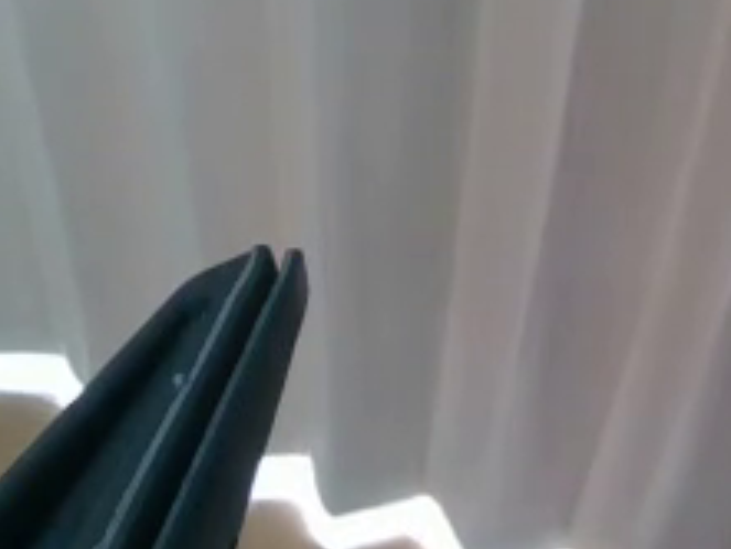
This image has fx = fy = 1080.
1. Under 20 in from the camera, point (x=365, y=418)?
no
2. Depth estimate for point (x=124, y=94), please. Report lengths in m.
1.154 m
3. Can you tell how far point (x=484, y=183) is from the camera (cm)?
100.3 cm
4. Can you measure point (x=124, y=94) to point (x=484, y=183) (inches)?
15.1 in
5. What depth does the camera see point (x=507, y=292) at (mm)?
1050 mm
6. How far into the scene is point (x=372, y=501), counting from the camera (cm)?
133.8 cm
